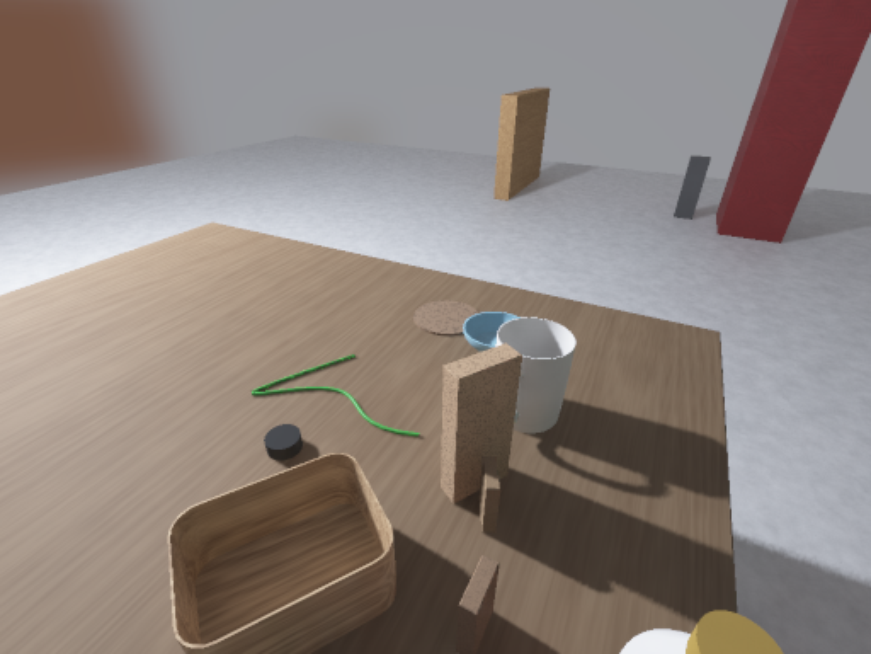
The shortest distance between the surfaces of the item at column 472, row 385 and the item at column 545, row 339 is 2.1cm.
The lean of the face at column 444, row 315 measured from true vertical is 90°.
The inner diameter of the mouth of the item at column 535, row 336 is 8.0cm.
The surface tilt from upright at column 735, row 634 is 90°.
